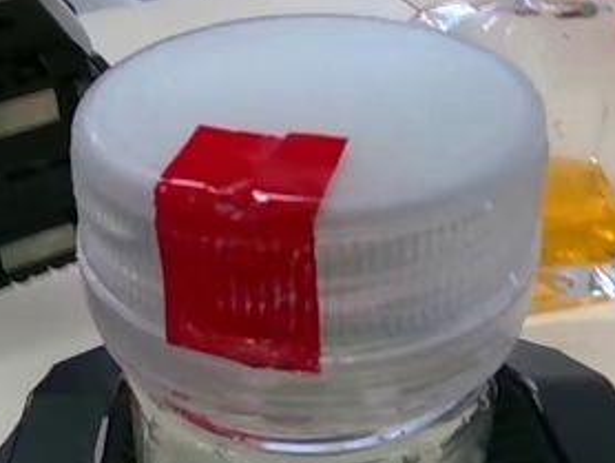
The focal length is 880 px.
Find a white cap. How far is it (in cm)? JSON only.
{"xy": [430, 207], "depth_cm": 5.9}
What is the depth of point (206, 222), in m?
0.059
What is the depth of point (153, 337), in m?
0.066
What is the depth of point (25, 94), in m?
0.174
